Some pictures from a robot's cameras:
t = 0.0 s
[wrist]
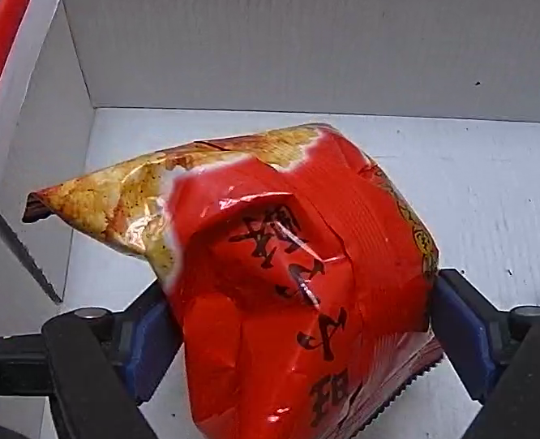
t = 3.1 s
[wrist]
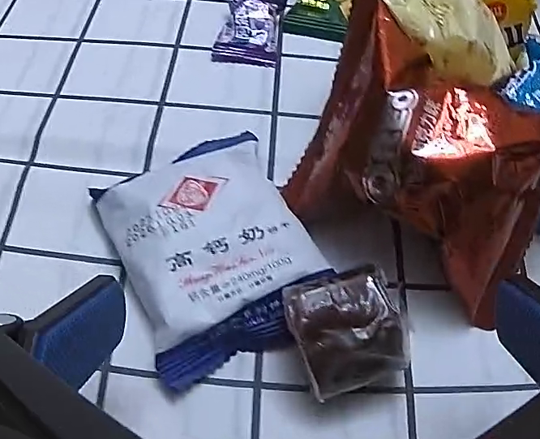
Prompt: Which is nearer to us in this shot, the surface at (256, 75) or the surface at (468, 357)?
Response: the surface at (468, 357)

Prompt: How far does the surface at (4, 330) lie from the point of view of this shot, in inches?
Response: about 4.0 inches

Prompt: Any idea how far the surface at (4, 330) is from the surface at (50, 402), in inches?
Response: about 1.2 inches

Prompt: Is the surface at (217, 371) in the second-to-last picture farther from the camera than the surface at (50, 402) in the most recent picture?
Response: yes

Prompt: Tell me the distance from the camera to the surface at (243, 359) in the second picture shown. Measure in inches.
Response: about 7.3 inches

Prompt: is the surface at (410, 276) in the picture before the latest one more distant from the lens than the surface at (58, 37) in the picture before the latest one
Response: no

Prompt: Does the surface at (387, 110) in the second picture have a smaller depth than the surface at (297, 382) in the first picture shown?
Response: no

